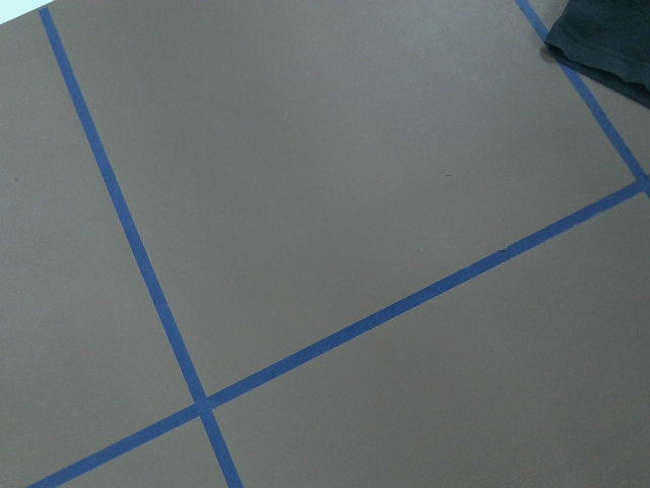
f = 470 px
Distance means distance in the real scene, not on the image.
dist pixel 550,398 to pixel 127,178: 385mm.
dist pixel 269,298 to pixel 314,280: 39mm.
dist pixel 248,17 to pixel 198,142: 130mm.
pixel 248,17 range from camera: 436mm.
